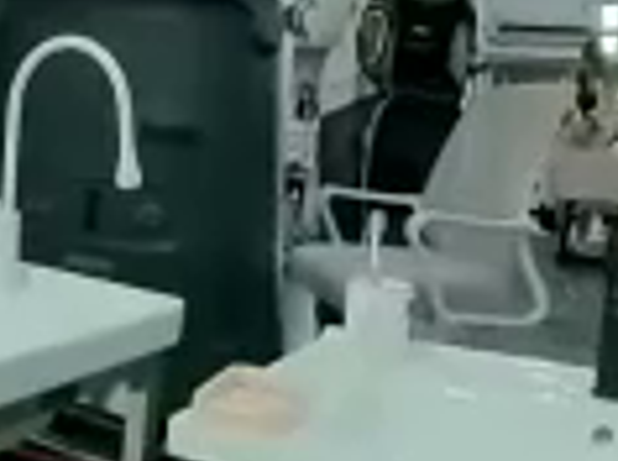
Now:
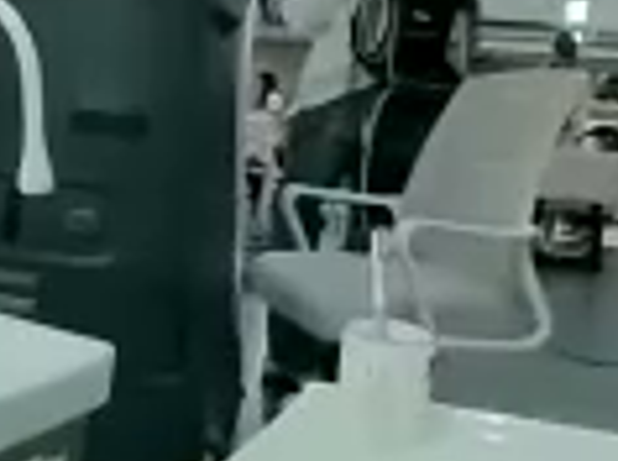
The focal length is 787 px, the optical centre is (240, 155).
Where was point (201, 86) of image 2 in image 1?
[245, 103]
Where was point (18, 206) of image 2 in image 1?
[96, 203]
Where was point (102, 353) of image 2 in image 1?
[173, 305]
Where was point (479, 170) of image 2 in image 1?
[484, 169]
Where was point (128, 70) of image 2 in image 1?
[183, 92]
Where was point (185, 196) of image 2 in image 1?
[235, 195]
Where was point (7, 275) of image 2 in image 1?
[89, 259]
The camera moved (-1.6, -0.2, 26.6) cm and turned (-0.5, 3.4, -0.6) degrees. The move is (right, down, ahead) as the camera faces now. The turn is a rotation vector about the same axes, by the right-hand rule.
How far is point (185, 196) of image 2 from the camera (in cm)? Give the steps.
In image 1: (235, 195)
Lens distortion: small
Corrected for the turn = (235, 195) rotated by (0.5, -3.4, 0.6) degrees = (188, 188)
Shift in y = 188 − 196 = -8 px, too small to triangulate
Depth by eye ≈ 122.2 cm
